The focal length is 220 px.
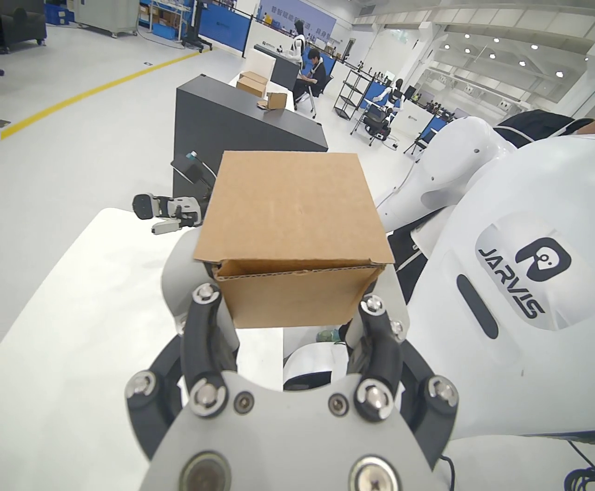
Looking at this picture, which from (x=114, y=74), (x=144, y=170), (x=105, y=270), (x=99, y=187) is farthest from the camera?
(x=114, y=74)

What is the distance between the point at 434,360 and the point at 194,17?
8.01 metres

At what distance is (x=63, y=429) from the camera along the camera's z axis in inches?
13.48

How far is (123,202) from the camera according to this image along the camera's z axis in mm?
1531

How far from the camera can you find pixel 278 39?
5709 mm

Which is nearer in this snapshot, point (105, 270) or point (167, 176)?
point (105, 270)

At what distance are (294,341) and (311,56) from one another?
18.284ft

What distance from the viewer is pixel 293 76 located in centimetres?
331.8

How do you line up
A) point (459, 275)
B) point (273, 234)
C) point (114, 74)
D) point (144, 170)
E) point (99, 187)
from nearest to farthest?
1. point (273, 234)
2. point (459, 275)
3. point (99, 187)
4. point (144, 170)
5. point (114, 74)

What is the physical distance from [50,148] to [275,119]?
1875 mm

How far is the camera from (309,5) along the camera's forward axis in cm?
537.2

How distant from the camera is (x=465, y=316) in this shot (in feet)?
0.75

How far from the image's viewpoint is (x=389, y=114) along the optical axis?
555.2 centimetres

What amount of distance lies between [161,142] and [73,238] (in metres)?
1.39

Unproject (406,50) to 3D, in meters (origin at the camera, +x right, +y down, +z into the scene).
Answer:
(3.297, -5.607, 5.892)

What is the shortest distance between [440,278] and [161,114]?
10.818 feet

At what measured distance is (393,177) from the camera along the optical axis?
168.06 inches

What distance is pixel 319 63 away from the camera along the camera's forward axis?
4.43m

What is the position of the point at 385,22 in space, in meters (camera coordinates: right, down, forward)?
(2.653, -6.335, 5.718)

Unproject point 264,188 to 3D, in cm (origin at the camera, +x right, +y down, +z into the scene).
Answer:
(-1.3, -3.2, 11.7)

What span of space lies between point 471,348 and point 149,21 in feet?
26.38

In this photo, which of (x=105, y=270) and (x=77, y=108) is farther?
(x=77, y=108)

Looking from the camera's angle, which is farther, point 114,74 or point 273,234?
point 114,74
